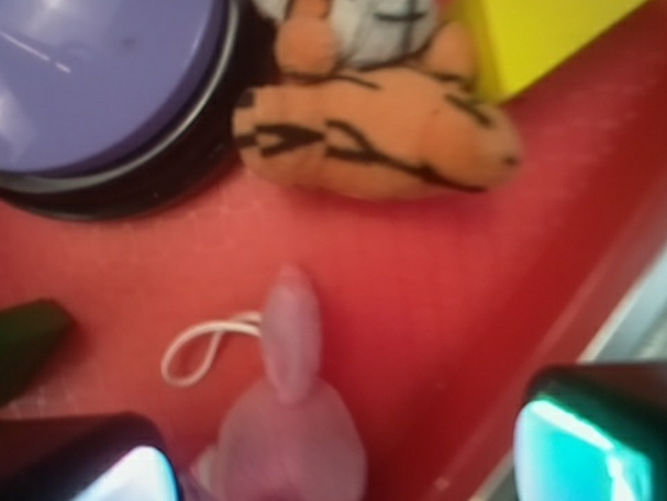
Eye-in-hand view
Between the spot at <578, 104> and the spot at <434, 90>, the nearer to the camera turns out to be the spot at <434, 90>.
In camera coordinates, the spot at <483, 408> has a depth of 0.106 m.
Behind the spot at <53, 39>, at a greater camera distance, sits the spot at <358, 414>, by 0.035 m.
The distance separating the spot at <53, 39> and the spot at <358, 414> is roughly 0.105 m.
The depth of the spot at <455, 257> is 0.116 m.
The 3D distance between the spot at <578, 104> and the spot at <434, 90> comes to 0.052 m.
